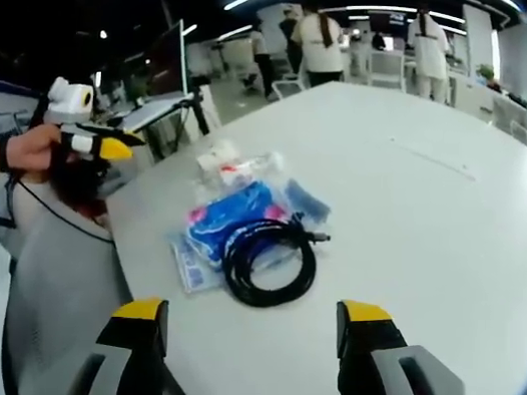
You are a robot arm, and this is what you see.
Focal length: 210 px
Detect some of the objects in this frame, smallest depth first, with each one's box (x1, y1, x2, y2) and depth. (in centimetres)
- coiled black cable: [222, 214, 331, 308]; 25.8 cm
- blue plastic package: [284, 179, 331, 226]; 27.4 cm
- blue plastic package: [185, 181, 289, 271]; 28.0 cm
- black monitor: [145, 21, 188, 96]; 53.9 cm
- white chair: [368, 51, 406, 91]; 165.2 cm
- white chair: [272, 59, 309, 100]; 211.5 cm

